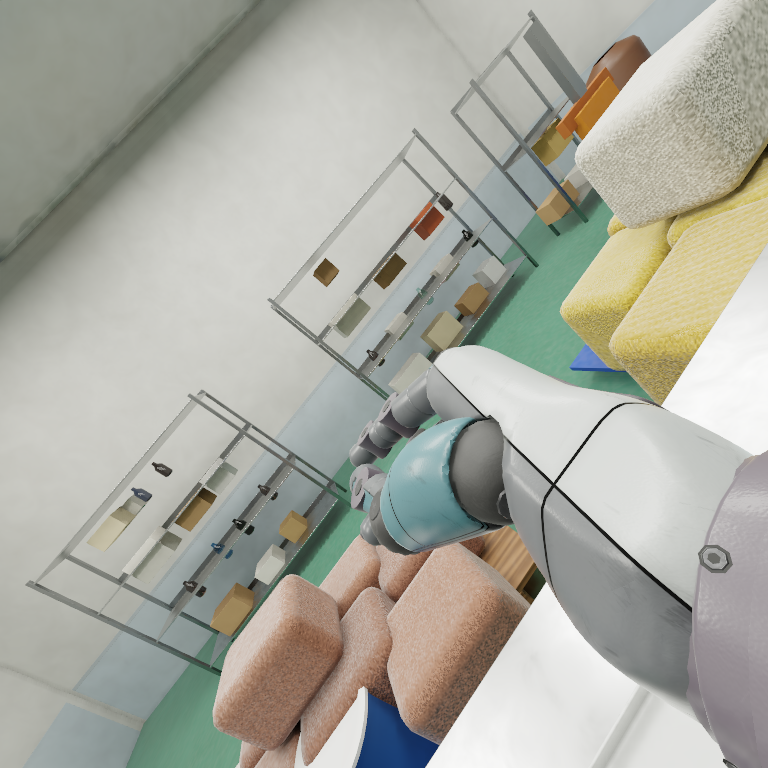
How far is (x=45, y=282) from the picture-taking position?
3539 millimetres

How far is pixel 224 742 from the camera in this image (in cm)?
245.4

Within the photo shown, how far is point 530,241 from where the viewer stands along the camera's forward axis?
435.7cm

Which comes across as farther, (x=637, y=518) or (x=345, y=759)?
(x=345, y=759)

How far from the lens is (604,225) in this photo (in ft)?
9.901

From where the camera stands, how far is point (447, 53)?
450.9 cm

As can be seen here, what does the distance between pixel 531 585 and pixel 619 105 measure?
1.789 meters

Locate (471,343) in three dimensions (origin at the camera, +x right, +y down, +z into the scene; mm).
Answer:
(963, -446, 3686)

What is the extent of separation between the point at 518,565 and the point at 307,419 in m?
3.349

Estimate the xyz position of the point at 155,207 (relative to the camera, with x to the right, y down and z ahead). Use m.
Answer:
(-2.559, -1.977, 3.753)

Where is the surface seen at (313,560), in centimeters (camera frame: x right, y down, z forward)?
(-68.8, 172.3, 327.0)

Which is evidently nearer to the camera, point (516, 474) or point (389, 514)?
point (516, 474)

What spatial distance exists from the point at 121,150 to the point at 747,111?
16.533 ft

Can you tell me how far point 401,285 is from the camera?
4.540 meters

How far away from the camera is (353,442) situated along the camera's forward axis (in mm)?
4504

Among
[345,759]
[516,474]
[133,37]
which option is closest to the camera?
[516,474]

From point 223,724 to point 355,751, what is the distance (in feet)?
1.620

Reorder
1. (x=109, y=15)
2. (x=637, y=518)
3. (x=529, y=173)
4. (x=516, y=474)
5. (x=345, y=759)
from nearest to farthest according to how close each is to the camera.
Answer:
(x=637, y=518) → (x=516, y=474) → (x=345, y=759) → (x=109, y=15) → (x=529, y=173)

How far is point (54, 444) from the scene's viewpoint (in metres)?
3.648

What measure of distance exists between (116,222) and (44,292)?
104.6 centimetres

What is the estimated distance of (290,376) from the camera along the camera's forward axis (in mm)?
4244

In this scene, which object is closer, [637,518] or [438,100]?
[637,518]

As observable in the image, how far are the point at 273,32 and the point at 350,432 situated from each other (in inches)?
192.80
